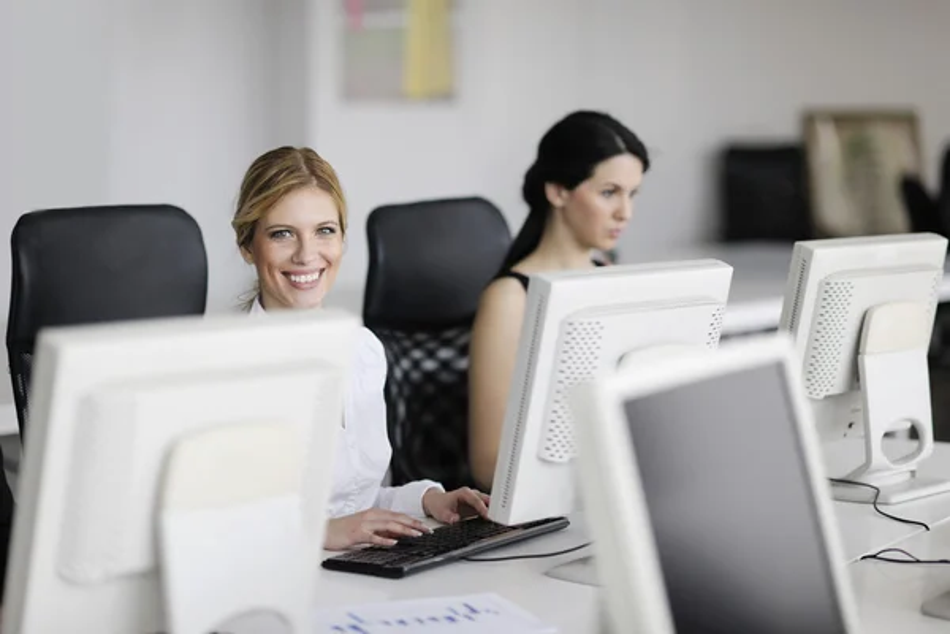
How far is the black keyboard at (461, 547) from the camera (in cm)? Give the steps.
Opposite edges: (323, 566), (568, 521)
Real size ≈ 35.6 cm
Apparent size = √((568 - 323)² + (566 - 521)²) = 249 px
Focal length ≈ 1550 px
Depth = focal length × real size / apparent size = 1550 × 35.6 / 249 = 221.6 cm
